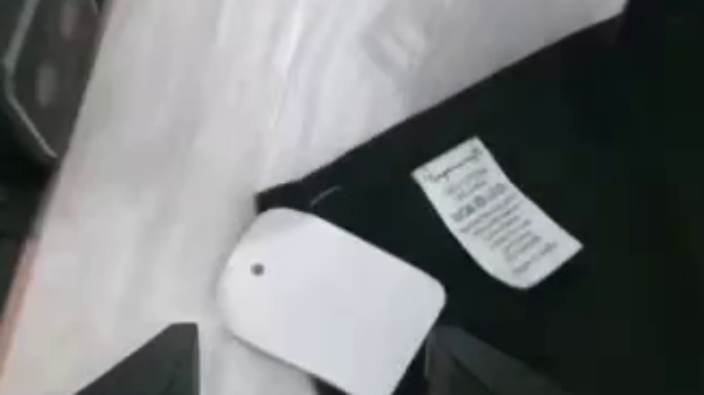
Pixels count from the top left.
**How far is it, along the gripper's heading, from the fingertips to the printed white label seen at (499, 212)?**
About 9.3 centimeters.

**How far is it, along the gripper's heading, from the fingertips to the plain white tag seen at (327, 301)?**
About 7.4 centimeters.

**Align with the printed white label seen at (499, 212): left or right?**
Looks like right.

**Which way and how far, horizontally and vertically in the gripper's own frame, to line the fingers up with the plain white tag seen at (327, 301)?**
Move 0.9 centimeters right and 2.8 centimeters down.

